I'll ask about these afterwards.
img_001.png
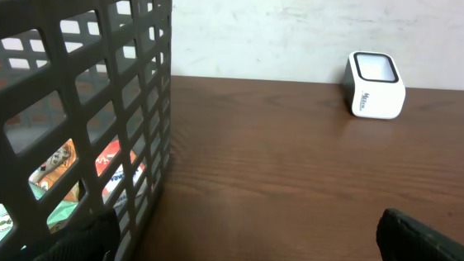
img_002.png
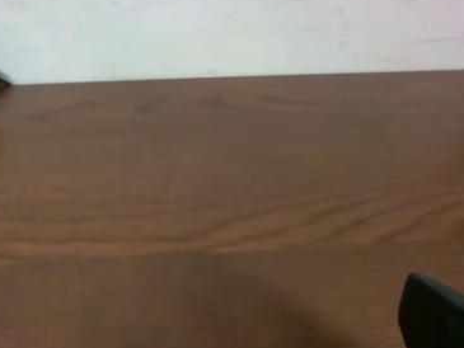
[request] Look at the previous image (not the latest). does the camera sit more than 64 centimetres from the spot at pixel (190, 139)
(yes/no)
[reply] No.
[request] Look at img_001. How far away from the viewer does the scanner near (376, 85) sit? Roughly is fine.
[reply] About 45 centimetres.
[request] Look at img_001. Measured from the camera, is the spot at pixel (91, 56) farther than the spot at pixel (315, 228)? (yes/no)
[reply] No.
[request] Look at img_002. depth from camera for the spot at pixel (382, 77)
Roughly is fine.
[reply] Depth: 64 centimetres.
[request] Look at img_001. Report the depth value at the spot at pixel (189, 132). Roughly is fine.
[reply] Close to 43 centimetres.
